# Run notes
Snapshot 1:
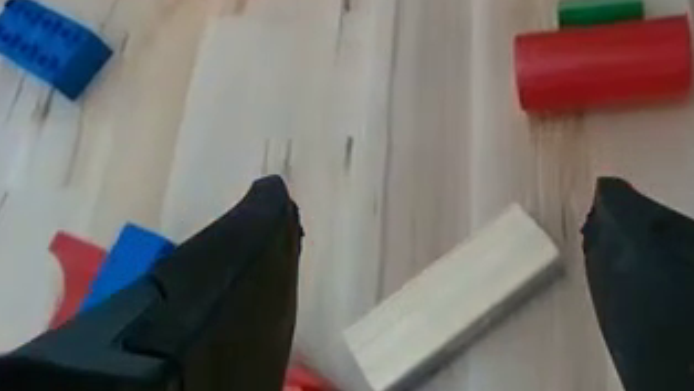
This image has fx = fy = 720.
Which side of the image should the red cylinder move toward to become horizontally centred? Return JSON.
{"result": "left"}
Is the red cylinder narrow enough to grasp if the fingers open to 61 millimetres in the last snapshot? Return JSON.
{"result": true}
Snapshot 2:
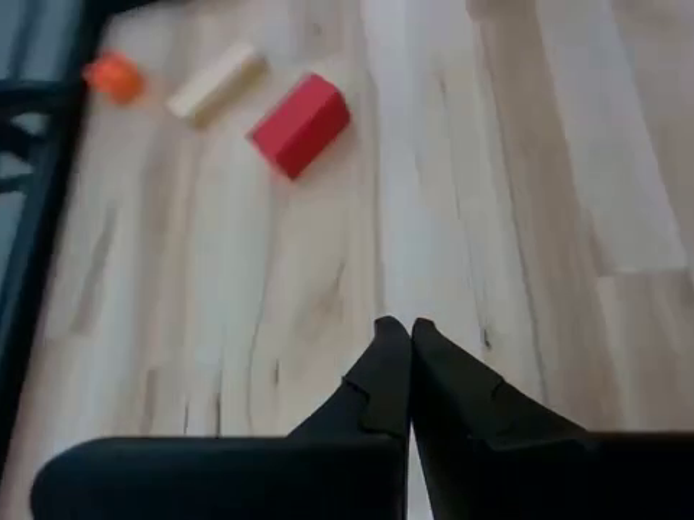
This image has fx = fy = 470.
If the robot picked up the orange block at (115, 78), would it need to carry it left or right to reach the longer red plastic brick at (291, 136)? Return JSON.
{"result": "right"}
